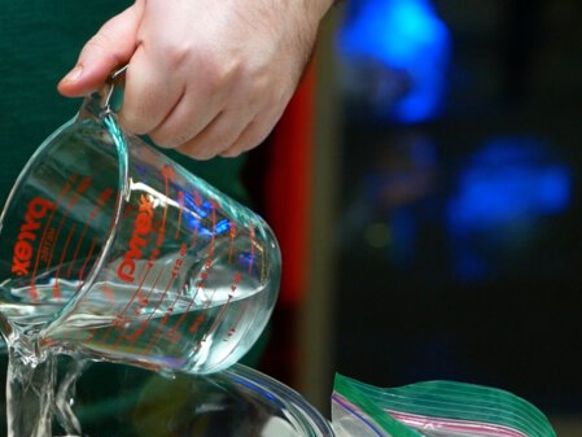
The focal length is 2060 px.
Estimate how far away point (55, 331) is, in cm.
97.0
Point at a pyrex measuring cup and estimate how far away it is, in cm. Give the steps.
Location: (127, 254)
Endpoints: (8, 200), (265, 319)
Apparent size = √((265 - 8)² + (319 - 200)²) = 283 px
True size ≈ 13.4 cm
Distance = focal length × true size / apparent size = 2060 × 13.4 / 283 = 97.5 cm
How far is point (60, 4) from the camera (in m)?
1.162
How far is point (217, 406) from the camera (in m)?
1.022
